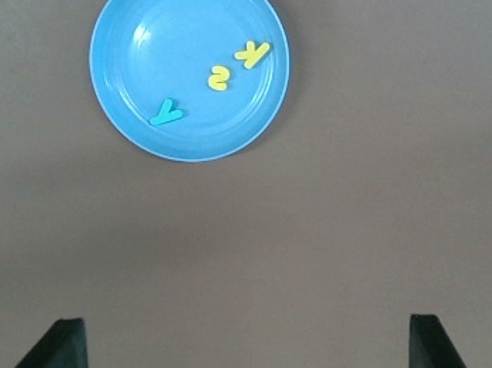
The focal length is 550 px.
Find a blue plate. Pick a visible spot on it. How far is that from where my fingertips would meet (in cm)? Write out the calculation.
Where the fingertips would meet: at (250, 326), depth ≈ 16.4 cm
Blue plate: at (188, 50), depth ≈ 55.7 cm
Ahead = object depth - fingertip depth = 55.7 - 16.4 = 39.3 cm
Right of the fingertips ≈ -8.8 cm
Down from the fingertips ≈ -13.4 cm
Distance = sqrt(ahead^2 + right^2 + down^2) = sqrt(39.3^2 + (-8.8)^2 + (-13.4)^2) = 42.4 cm
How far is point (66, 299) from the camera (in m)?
0.609
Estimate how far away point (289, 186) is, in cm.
58.7
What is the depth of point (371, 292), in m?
0.606
